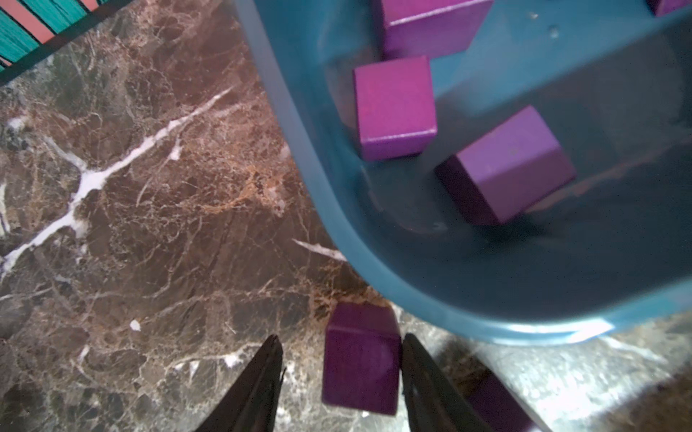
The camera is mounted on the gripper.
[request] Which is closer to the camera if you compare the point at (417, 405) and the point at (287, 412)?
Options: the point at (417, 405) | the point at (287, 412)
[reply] the point at (417, 405)
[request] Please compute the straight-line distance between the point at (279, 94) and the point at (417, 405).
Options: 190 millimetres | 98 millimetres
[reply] 98 millimetres
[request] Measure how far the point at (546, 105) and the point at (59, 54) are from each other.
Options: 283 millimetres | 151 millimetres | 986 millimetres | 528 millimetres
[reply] 283 millimetres
